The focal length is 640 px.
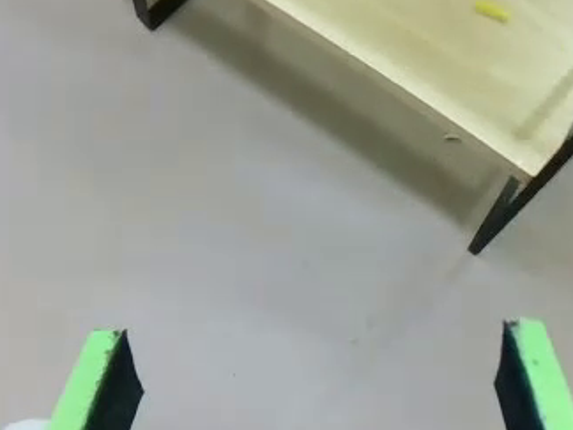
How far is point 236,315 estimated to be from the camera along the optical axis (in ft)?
1.651

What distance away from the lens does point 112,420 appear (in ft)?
0.392

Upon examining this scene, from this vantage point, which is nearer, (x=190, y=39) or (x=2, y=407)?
(x=2, y=407)

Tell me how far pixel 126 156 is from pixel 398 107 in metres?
0.245

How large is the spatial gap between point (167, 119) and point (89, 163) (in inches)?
3.09

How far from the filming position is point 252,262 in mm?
518

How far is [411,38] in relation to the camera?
43.8 centimetres

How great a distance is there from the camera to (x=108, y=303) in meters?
0.501

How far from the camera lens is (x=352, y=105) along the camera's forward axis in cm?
56.7

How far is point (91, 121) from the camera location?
1.809 feet

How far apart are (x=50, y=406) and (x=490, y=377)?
13.84 inches

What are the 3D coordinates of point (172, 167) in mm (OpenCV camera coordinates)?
(-97, -40, 541)

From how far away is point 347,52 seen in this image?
1.412 ft

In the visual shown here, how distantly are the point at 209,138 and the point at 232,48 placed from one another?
94 mm

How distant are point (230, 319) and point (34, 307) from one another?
16.1 centimetres

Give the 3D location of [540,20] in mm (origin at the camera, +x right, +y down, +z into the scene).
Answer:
(193, -146, 449)

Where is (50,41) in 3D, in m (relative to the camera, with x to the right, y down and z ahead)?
(-0.227, -0.165, 0.576)

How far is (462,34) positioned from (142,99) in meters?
0.283

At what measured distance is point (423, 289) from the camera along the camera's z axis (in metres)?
0.517
